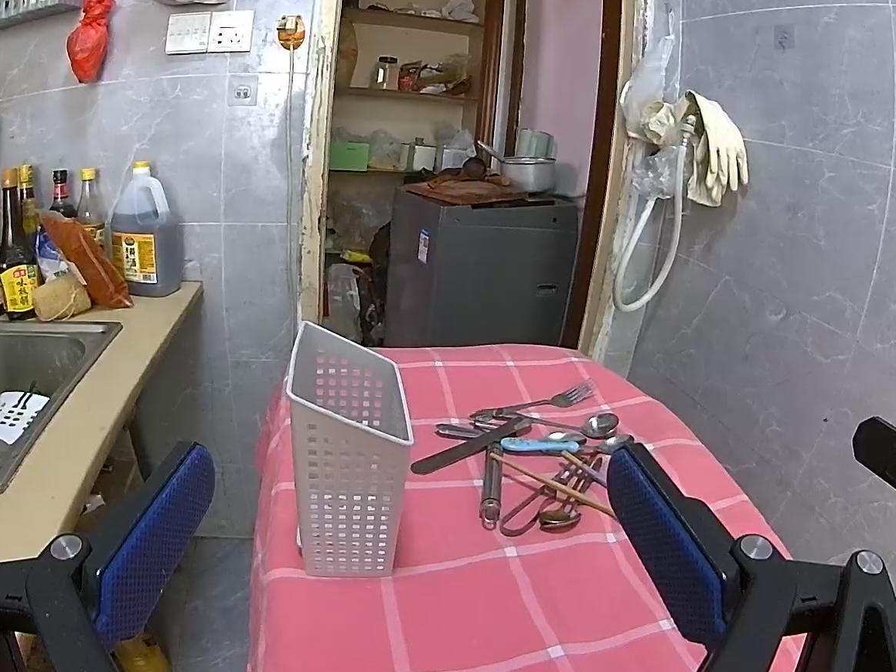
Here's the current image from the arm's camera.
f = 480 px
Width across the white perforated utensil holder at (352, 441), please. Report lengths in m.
0.071

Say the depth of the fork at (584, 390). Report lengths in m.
0.605

